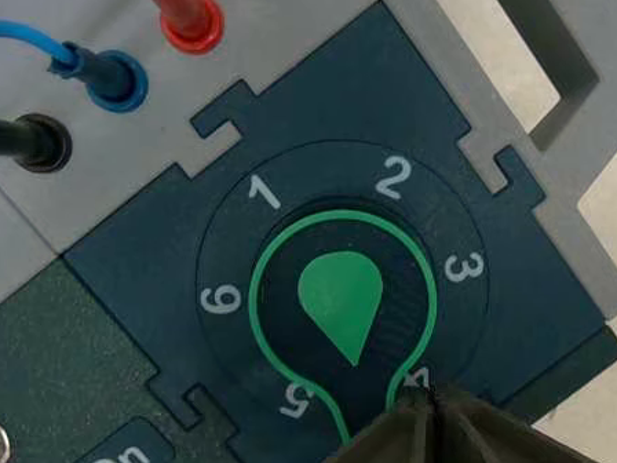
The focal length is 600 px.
Q: narrower than 3 cm, the knob? Return a boolean.
A: False
Q: depth check: the knob vs the grey handle, which is farther
A: The grey handle
